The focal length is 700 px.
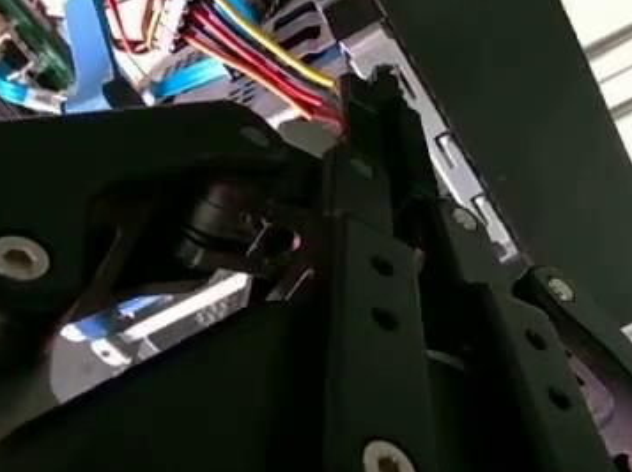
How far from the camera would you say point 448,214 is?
0.410ft

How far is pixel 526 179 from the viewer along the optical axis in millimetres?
183

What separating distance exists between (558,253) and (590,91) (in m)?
0.049

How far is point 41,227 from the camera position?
0.079m

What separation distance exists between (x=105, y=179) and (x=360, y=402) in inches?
1.73

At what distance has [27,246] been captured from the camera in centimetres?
7.6

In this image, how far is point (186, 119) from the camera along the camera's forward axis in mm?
110

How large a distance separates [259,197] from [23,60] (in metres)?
0.247

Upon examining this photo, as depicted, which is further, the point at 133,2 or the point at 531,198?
the point at 133,2

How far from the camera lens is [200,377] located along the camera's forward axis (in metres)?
0.076

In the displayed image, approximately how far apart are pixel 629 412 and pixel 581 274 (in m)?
0.099

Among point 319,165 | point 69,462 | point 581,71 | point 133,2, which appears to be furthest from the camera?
point 133,2

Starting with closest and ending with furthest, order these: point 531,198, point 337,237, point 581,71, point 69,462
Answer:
point 69,462
point 337,237
point 581,71
point 531,198

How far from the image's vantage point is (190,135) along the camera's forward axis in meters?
0.107

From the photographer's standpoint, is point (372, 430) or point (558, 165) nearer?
point (372, 430)

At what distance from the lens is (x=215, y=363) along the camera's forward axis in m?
0.079

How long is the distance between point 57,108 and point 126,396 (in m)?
0.240

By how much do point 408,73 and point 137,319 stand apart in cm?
12.6

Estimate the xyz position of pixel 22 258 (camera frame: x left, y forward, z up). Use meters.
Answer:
(0.031, 0.075, -0.002)

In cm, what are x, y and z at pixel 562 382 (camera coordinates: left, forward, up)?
(-3.1, 8.9, -1.8)

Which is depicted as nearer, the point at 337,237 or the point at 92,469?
the point at 92,469

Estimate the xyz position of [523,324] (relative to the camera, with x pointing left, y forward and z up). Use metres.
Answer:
(-0.028, 0.097, -0.012)

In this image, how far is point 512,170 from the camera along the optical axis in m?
0.181
